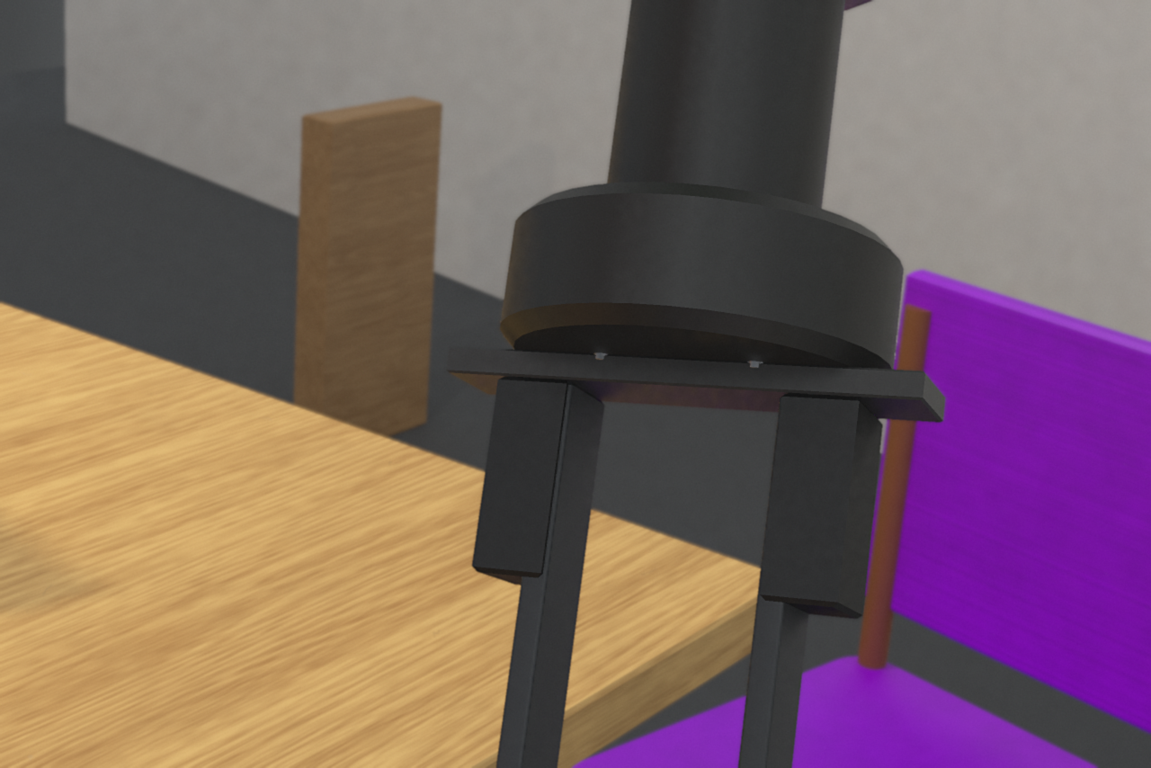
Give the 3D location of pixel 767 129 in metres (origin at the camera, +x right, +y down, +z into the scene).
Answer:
(0.040, -0.053, 0.407)

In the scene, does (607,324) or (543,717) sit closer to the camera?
(607,324)

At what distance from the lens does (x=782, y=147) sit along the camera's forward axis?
0.408m

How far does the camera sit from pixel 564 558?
418mm

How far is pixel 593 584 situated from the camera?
36.50 inches

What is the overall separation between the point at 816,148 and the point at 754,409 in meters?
0.057

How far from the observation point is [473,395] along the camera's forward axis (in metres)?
3.905

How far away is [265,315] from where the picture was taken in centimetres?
429.6

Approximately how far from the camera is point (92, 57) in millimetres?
5770

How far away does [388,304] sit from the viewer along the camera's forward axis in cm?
354.9

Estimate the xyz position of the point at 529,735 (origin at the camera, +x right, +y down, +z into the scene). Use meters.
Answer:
(-0.010, 0.072, 0.406)

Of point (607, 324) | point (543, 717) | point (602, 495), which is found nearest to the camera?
point (607, 324)

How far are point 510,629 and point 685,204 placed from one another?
1.688 ft

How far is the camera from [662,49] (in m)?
0.415

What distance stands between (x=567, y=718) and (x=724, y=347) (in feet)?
1.442

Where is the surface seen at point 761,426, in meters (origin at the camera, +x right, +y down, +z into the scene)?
(0.364, 0.084, 3.855)

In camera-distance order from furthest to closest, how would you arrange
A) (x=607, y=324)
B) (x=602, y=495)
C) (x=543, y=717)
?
1. (x=602, y=495)
2. (x=543, y=717)
3. (x=607, y=324)

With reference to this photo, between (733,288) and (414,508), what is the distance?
632 millimetres

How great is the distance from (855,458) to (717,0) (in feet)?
0.330

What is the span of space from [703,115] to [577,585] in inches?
4.12

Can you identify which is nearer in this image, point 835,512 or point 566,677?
point 835,512

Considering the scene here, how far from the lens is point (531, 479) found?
0.415 metres
